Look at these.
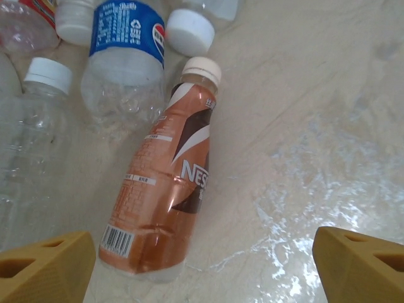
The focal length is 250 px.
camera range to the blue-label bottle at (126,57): 0.171 m
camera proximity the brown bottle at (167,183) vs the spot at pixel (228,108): the brown bottle at (167,183)
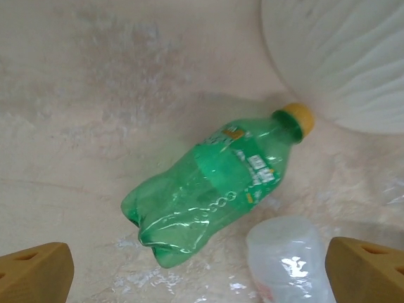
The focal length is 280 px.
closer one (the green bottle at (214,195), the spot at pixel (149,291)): the green bottle at (214,195)
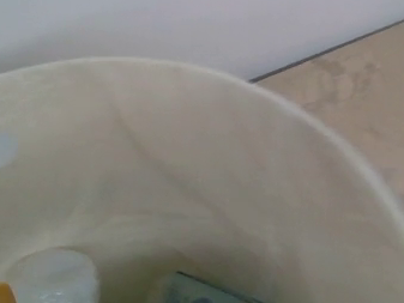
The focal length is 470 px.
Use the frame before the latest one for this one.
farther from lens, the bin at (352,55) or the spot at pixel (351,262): the bin at (352,55)
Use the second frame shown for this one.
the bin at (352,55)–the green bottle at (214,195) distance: 0.116 m
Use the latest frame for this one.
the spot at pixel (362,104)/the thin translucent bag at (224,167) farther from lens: the spot at pixel (362,104)
